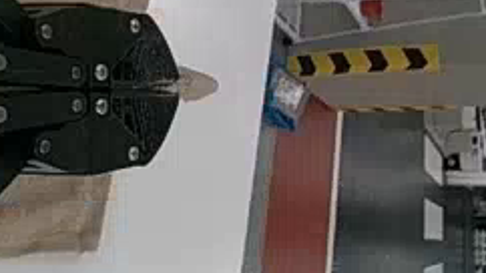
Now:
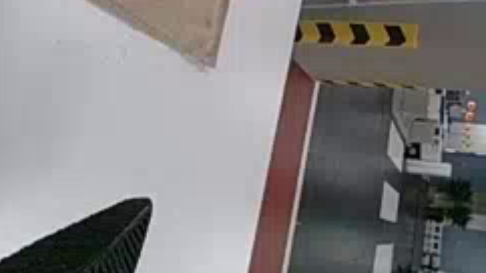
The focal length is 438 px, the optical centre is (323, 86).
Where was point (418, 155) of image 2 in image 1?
[458, 166]
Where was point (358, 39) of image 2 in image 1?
[375, 66]
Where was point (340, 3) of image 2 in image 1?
[351, 30]
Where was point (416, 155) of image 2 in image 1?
[456, 166]
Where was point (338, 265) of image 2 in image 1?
out of view
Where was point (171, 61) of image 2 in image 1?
out of view
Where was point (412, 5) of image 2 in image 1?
[430, 23]
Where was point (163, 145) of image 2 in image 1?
out of view
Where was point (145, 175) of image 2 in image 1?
out of view
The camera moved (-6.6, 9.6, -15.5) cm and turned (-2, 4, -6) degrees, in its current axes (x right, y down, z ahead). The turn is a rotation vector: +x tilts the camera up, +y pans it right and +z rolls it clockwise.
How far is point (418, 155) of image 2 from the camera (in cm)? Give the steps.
Same point in image 1: (458, 166)
Lens distortion: small
Without the rotation = (458, 166) rotated by (2, -4, 6) degrees = (416, 161)
Parallax in y = 161 − 155 = 6 px, too small to triangulate
Depth ≈ 919.1 cm
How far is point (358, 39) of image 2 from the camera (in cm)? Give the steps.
Same point in image 1: (375, 66)
Lens distortion: small
Without the rotation = (375, 66) rotated by (2, -4, 6) degrees = (347, 55)
Parallax in y = 55 − 39 = 16 px
Pixels from centre = 55 − 86 = -31 px
Depth = (focal length × move down − pixels from centre × move ahead) / parallax = (438 × 9.6 − (-31) × (-15.5)) / 16 = (4204.8 − 480.5) / 16 = 3724.3 / 16 = 232.8 cm
